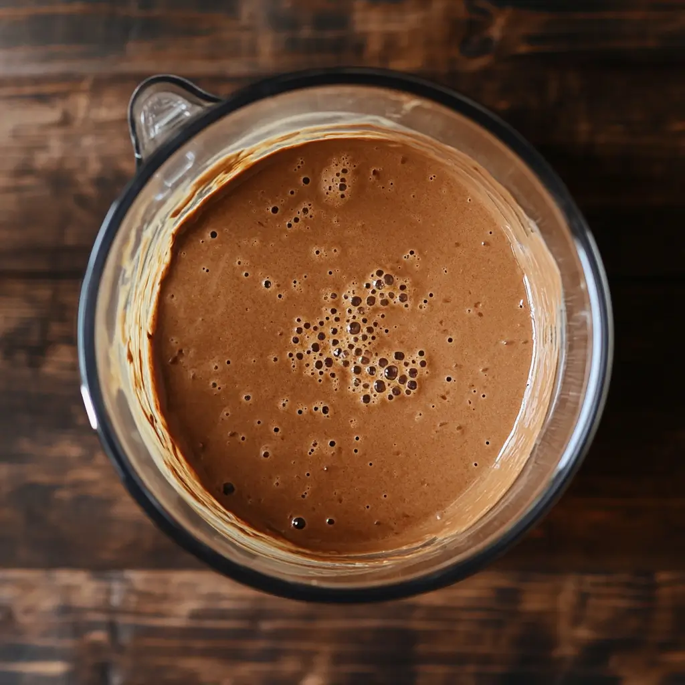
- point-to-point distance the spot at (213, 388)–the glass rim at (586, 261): 12.1 cm
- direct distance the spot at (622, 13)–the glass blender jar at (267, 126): 12.5 cm
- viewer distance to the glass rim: 31.2 cm
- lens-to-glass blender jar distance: 32.7 cm
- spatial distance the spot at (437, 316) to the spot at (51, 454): 13.7 cm
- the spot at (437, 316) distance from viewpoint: 34.5 cm
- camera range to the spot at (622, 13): 36.1 cm
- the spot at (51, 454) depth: 37.2 cm
